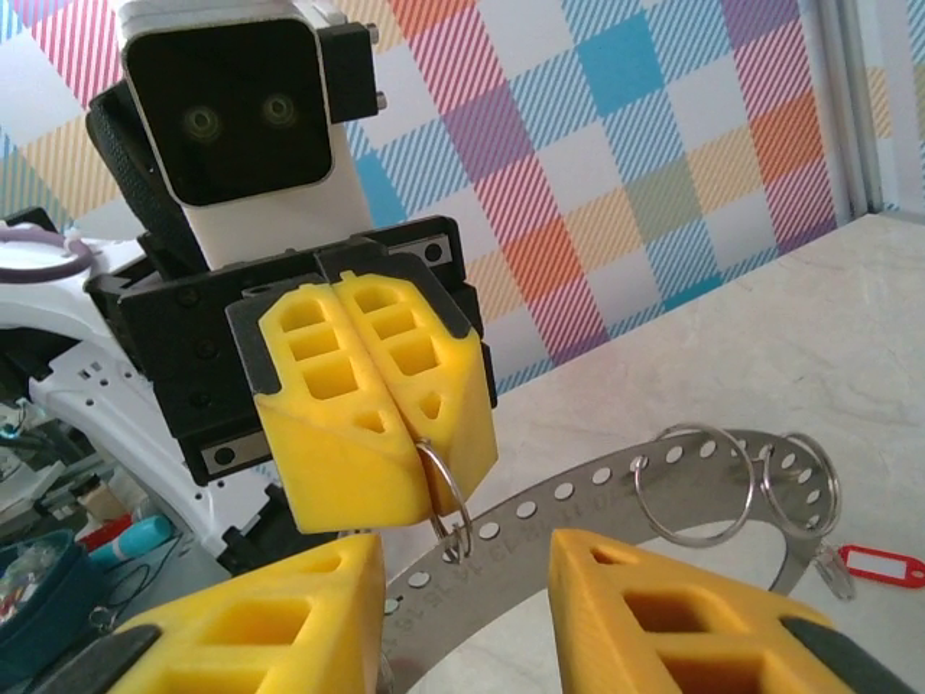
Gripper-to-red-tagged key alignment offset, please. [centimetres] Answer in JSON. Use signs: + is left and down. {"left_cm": -26.8, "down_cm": 20.8}
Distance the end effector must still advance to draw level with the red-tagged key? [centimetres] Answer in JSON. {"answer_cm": 19.1}
